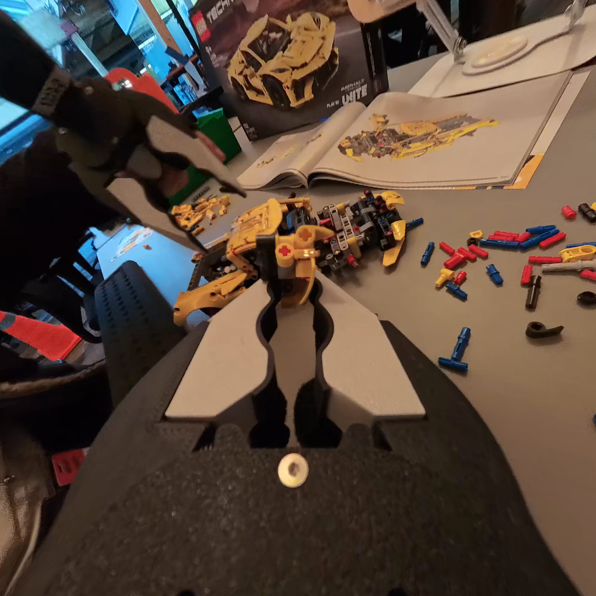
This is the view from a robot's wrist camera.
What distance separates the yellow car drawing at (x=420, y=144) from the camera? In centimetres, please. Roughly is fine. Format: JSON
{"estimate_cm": 32}
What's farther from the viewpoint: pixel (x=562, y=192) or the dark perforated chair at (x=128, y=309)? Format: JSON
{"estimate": "dark perforated chair at (x=128, y=309)"}
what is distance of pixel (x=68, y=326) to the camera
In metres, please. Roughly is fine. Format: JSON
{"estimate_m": 1.03}
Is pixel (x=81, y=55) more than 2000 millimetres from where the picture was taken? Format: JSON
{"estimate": true}
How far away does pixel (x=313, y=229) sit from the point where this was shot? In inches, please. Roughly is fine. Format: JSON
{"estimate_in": 4}
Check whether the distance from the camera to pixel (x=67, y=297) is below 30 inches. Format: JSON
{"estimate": false}
